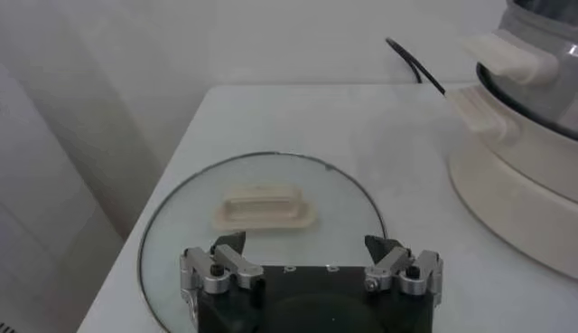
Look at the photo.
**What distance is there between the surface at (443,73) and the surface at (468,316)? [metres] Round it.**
That's roughly 0.51m.

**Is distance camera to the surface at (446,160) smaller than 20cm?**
no

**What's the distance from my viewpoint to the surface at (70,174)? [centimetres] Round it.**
The surface at (70,174) sits about 62cm away.

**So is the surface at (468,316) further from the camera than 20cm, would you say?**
yes

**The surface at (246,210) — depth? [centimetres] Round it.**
33cm.

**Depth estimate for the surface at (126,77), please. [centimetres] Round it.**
It's 63cm away.

